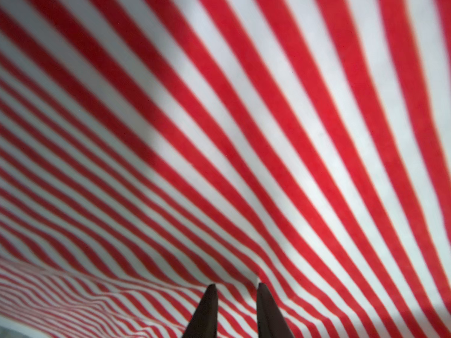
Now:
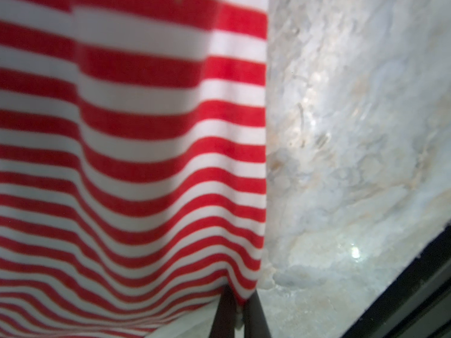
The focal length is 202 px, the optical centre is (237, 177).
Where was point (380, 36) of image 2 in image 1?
out of view
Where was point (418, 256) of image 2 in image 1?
out of view
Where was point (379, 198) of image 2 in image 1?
out of view
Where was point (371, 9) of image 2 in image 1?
out of view
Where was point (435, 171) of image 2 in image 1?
out of view
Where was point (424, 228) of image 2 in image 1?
out of view
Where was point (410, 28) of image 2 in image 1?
out of view
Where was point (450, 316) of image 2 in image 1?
out of view
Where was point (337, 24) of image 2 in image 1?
out of view
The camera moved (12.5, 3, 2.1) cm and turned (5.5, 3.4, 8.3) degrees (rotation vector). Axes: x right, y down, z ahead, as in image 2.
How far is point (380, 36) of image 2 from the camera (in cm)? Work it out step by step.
In image 1: out of view, so can't triangulate
Depth ≈ 5.3 cm
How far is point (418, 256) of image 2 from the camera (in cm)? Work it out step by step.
In image 1: out of view, so can't triangulate
Depth ≈ 9.4 cm
